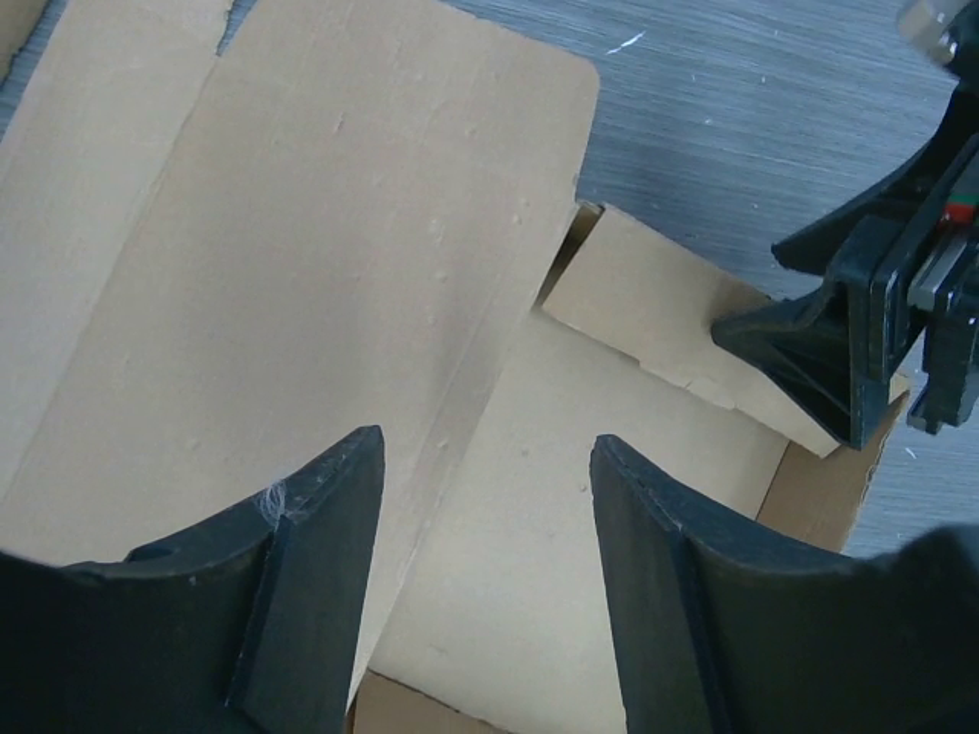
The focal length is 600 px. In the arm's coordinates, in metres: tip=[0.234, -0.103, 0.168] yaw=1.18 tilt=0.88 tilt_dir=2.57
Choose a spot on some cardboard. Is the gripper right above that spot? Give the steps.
Cardboard: at (497, 630)
Where the gripper would land: (418, 394)
Gap right in the picture: about 0.043 m
Gap up in the picture: about -0.126 m
Picture right, in the arm's axes = (cos(yaw), sin(yaw)) = (cos(1.18), sin(1.18)) = (0.381, 0.925)
Picture up, in the arm's axes = (-sin(yaw), cos(yaw)) = (-0.925, 0.381)
Move = gap right * picture right + gap up * picture up = 0.043 * (0.381, 0.925) + (-0.126) * (-0.925, 0.381) = (0.133, -0.008) m
Target = tip + move = (0.234, -0.103) + (0.133, -0.008) = (0.367, -0.111) m
Length of the move = sqrt(0.133^2 + (-0.008)^2) = 0.133 m
Lined up (within 0.02 m)? 0.133 >= 0.02, so no
